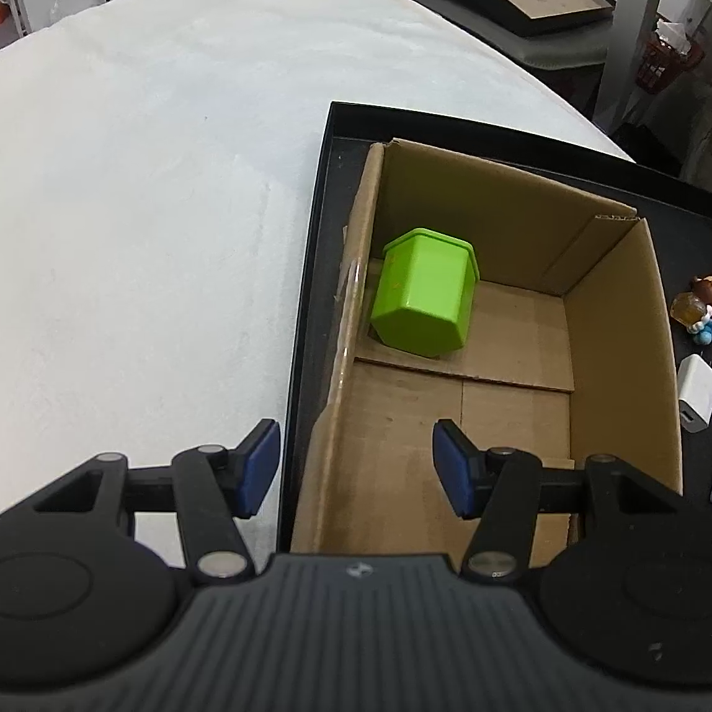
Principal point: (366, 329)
Query: Give the 3D coordinates of the white charger relative to the camera origin, in m, with the axis convention x right, y down, z forward.
Result: (0.249, 0.047, 0.267)
